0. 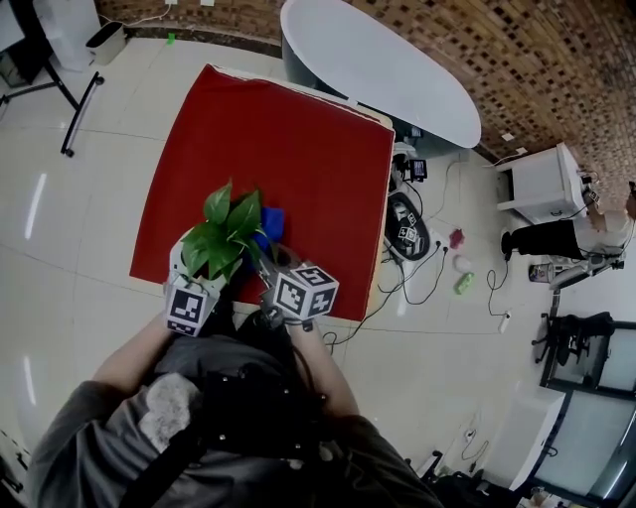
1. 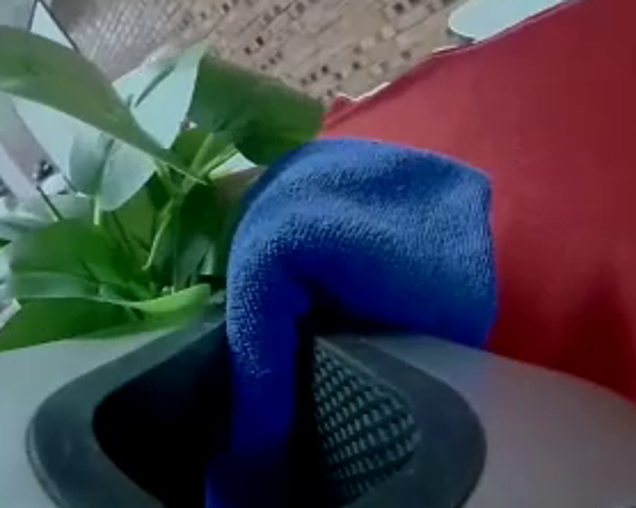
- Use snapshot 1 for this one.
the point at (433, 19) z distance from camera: 122.6 cm
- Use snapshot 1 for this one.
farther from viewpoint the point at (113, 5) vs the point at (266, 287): the point at (113, 5)
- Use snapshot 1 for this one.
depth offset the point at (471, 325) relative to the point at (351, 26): -129.8 cm
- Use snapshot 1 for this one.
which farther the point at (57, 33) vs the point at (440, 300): the point at (57, 33)
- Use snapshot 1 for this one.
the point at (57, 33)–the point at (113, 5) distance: 122.4 cm
